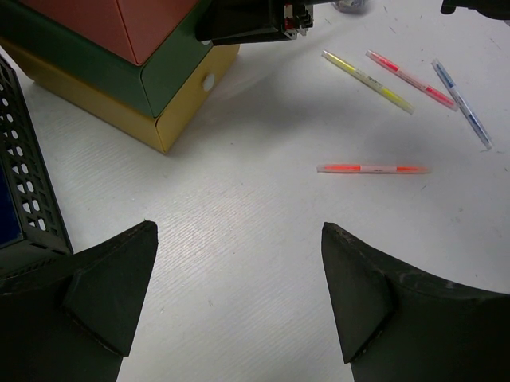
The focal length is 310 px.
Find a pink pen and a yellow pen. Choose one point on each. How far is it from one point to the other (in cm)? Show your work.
Pink pen: at (385, 63), depth ~ 45.7 cm
Yellow pen: at (346, 67), depth ~ 44.5 cm
Offset across the image ~ 6.3 cm
Depth offset = 45.7 - 44.5 = 1.2 cm
Straight-line distance = sqrt(offset across the image**2 + depth offset**2) = sqrt(6.3**2 + 1.2**2) = 6.4 cm
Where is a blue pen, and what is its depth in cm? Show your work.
Pixel: (440, 69)
Opposite edges: (433, 61), (491, 147)
Size in pixels = sqrt((491 - 433)**2 + (147 - 61)**2) = 104 px
True size ~ 15.4 cm
Distance = focal length * true size / size in pixels = 310 * 15.4 / 104 = 45.9 cm
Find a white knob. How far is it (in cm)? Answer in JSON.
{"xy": [208, 83], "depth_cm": 36.4}
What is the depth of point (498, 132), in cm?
44.3
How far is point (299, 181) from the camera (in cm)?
38.3
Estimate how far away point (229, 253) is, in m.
0.346
